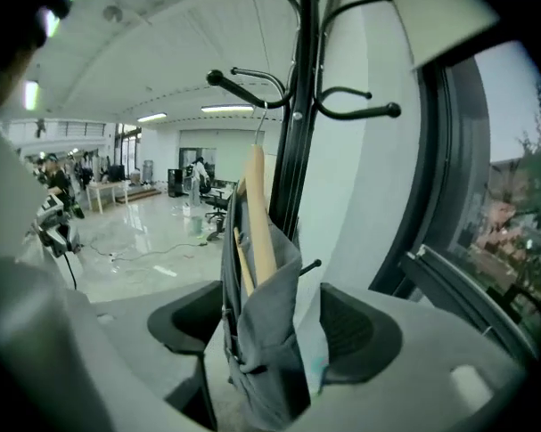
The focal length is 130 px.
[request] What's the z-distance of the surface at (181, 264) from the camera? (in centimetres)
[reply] roughly 155.0cm
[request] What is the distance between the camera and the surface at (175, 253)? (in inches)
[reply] roughly 67.4in
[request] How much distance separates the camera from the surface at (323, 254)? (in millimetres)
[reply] roughly 482mm
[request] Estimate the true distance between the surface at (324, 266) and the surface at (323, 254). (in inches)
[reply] roughly 1.9in
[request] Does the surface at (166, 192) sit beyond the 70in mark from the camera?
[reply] yes
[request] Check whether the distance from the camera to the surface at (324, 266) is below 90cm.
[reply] yes
